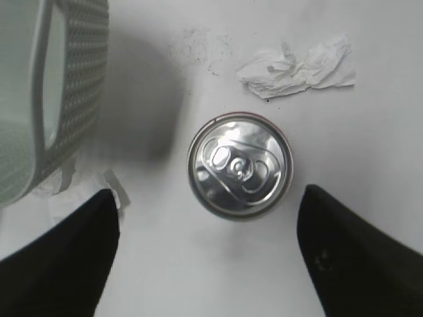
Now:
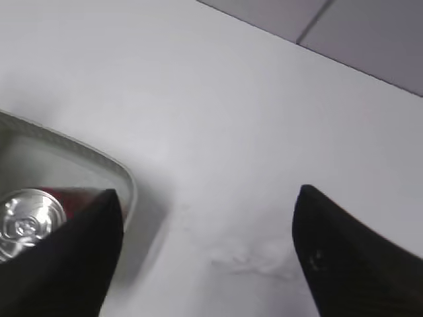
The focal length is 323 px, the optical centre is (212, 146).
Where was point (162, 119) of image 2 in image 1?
out of view
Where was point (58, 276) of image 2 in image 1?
on the gripper
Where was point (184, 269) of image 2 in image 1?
[218, 110]
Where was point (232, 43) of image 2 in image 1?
out of view
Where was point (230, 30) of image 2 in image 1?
out of view
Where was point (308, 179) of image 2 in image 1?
out of view
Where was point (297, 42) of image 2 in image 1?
out of view
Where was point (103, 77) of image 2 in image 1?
out of view
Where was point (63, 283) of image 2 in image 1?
on the gripper
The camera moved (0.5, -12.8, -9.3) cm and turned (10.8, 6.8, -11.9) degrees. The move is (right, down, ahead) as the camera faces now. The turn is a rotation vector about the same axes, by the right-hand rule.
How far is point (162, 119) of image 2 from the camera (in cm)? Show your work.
Match in image 1: out of view, so can't triangulate
Estimated depth ~ 41.6 cm
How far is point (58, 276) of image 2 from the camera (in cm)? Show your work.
Match in image 1: it moves with the camera, so can't triangulate
Estimated depth ~ 7.1 cm
